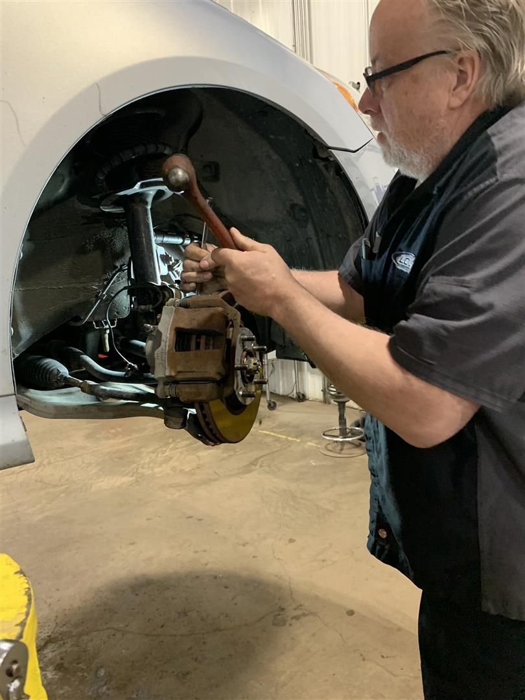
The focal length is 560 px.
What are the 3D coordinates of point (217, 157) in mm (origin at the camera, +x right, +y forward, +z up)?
(-105, 1316, 450)

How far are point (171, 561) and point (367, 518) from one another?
0.65m

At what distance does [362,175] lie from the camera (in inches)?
51.8

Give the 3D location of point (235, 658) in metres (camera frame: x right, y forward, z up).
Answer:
(-0.06, 1.25, -0.68)

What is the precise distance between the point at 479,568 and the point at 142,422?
8.35 feet

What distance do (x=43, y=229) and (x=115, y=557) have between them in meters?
1.01

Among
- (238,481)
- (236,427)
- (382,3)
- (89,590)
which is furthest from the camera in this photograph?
(238,481)

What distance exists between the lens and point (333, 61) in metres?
3.04

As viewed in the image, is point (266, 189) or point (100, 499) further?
point (100, 499)

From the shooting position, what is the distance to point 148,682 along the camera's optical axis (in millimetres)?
1188

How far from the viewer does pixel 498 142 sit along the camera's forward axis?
0.64 meters

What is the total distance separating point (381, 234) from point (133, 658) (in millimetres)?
1066

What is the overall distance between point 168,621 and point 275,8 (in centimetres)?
321

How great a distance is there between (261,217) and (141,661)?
1085 mm

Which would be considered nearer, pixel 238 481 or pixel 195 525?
pixel 195 525

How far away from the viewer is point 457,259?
2.00 ft

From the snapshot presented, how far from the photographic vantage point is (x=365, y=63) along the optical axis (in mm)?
2914

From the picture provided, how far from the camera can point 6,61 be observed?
2.33 feet

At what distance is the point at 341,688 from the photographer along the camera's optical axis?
1144mm

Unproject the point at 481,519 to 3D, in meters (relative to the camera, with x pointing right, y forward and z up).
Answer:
(0.27, 0.71, -0.21)

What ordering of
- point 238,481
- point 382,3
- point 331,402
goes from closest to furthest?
1. point 382,3
2. point 238,481
3. point 331,402

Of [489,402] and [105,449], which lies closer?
[489,402]

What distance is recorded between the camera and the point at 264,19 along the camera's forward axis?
3.28 metres
